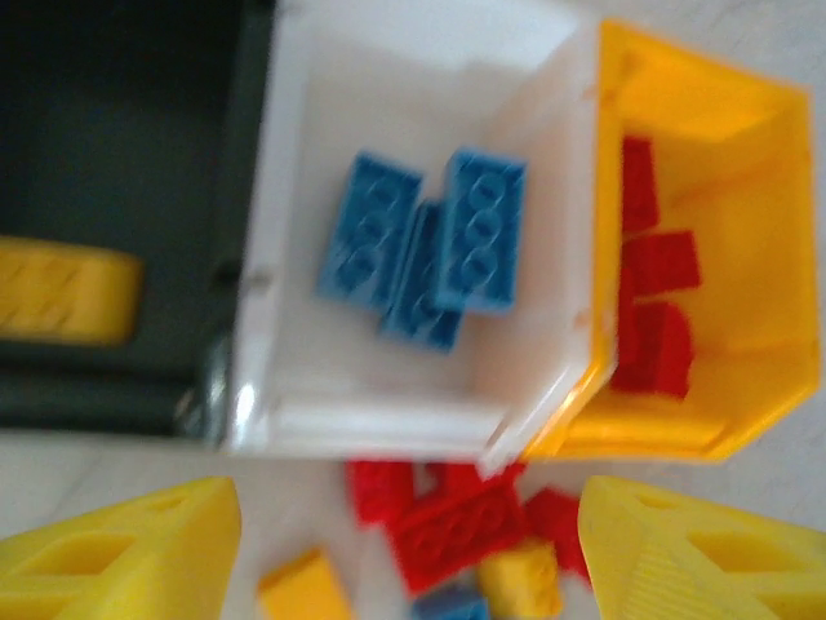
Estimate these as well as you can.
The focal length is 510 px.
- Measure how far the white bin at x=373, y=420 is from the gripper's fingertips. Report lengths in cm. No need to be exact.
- I'd put it at 11 centimeters.
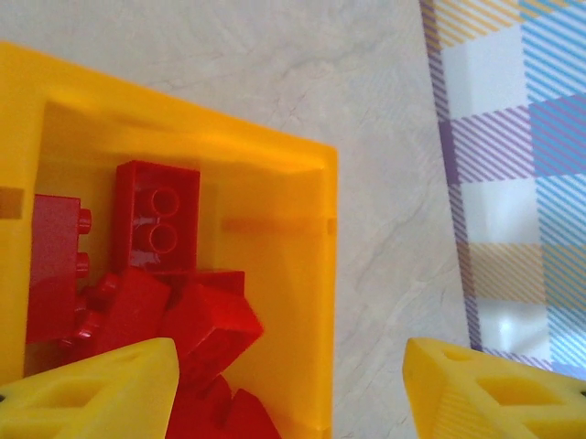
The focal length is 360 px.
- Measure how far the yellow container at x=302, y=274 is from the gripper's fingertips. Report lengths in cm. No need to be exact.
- I'd put it at 7 centimeters.
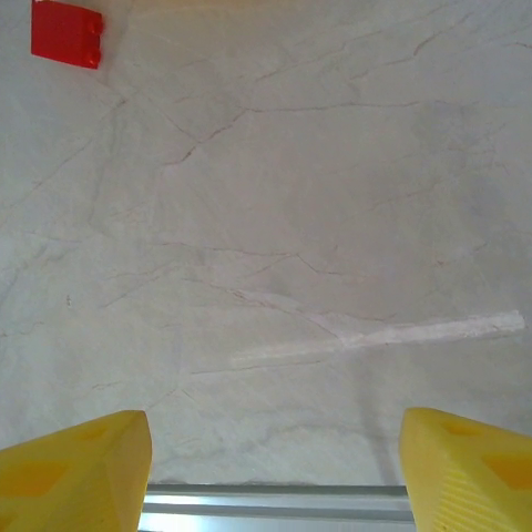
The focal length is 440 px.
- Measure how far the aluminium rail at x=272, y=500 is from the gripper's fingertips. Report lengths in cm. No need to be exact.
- I'd put it at 26 centimeters.
